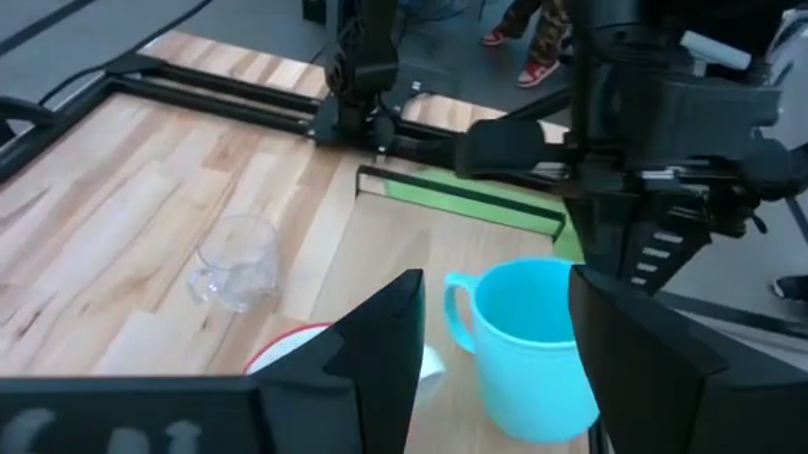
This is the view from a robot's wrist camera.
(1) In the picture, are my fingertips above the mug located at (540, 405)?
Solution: yes
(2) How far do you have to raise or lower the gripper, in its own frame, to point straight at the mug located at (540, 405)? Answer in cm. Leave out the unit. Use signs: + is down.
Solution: 14.0
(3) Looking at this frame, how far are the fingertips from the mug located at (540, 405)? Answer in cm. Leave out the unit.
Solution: 18.1
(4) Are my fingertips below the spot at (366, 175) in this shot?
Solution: yes
